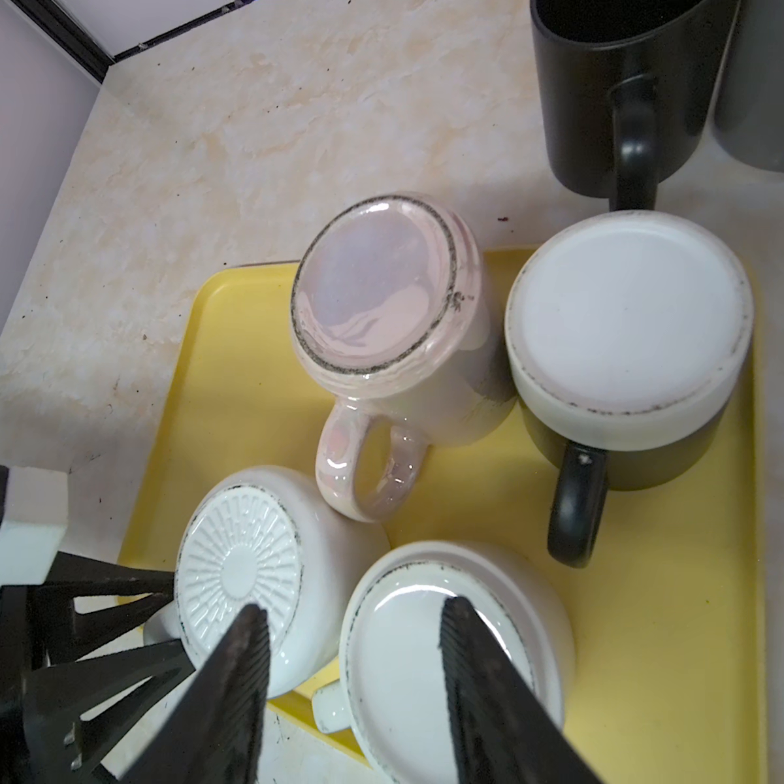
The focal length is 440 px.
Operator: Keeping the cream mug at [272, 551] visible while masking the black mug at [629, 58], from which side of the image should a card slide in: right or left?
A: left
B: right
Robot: B: right
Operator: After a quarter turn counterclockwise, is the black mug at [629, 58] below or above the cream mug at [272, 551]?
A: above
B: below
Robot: A: above
